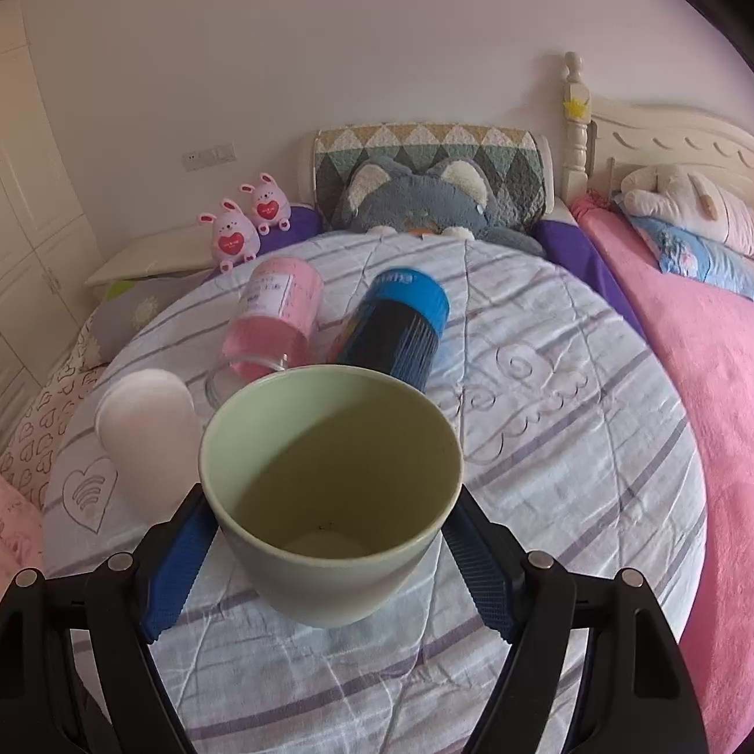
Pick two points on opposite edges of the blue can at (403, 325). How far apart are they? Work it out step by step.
Real size ≈ 5.8 cm
Opposite edges: (355, 310), (440, 338)
Size in pixels = sqrt((440 - 355)^2 + (338 - 310)^2) = 89 px
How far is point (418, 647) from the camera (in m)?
0.135
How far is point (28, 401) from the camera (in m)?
1.344
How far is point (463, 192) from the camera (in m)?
0.725
